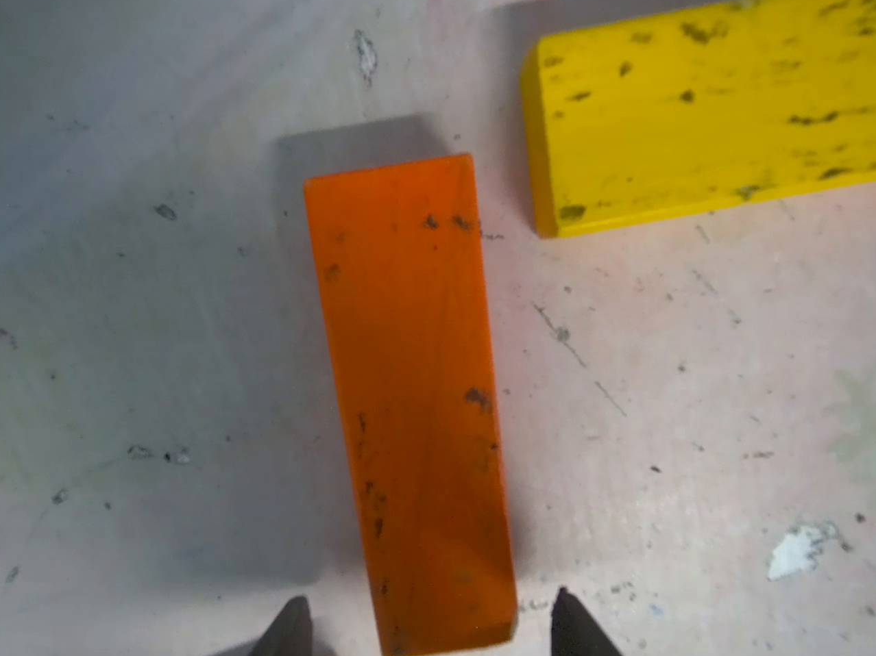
how far left or right do the fingers have to go to be in line with the yellow block at pixel (811, 96) -> Right: 0.062 metres.
my fingertips and the loose orange block at pixel (413, 401): how far apart? -> 0.044 metres.
If the hand keeps moving straight where it points, how far until the fingertips are level with the yellow block at pixel (811, 96)? -> 0.021 metres.
Relative to the claw's center line in the wrist camera, how far up or down is the yellow block at pixel (811, 96)? -> Up: 0.087 metres.
